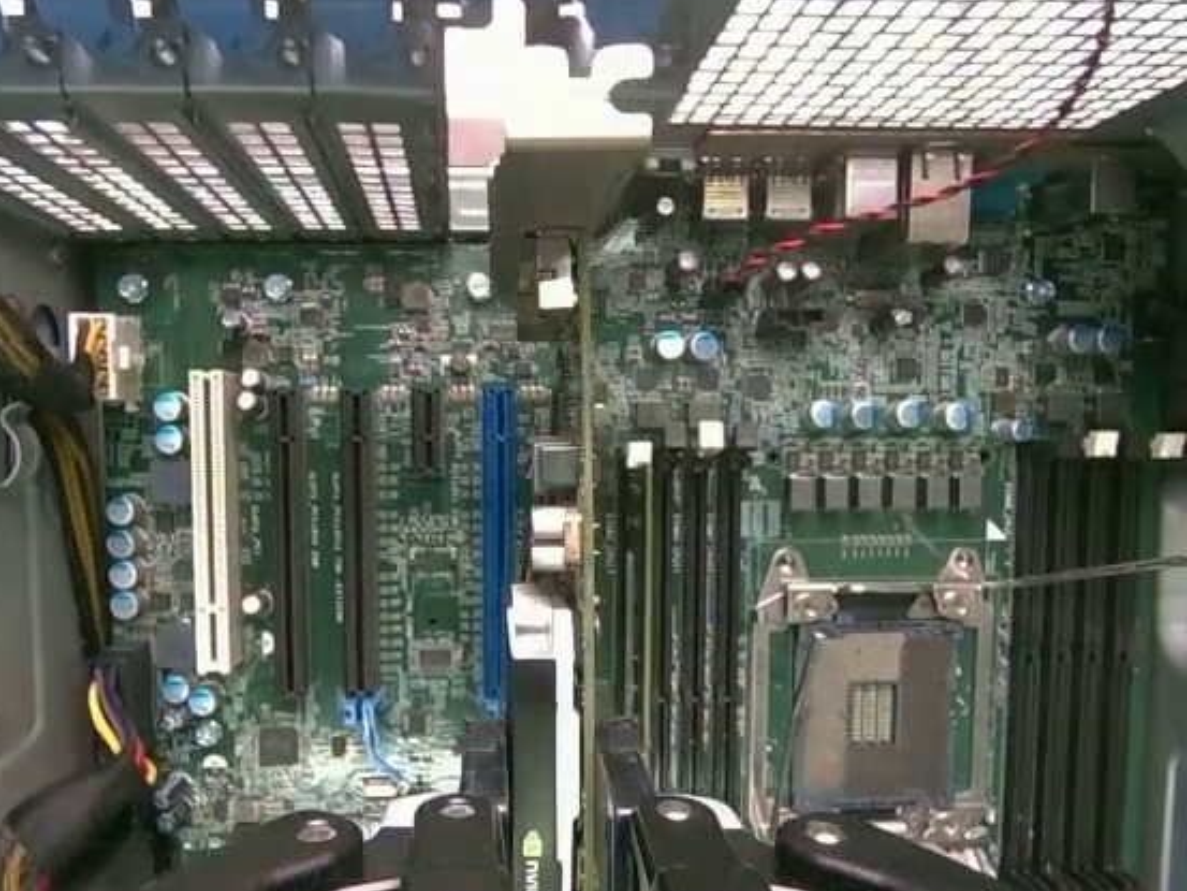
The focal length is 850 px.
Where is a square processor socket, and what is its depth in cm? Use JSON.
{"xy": [874, 737], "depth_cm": 26.2}
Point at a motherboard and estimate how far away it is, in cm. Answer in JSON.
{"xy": [344, 456], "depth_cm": 24.2}
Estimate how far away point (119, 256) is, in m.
0.242
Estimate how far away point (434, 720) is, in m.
0.255
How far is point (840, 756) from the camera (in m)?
0.260
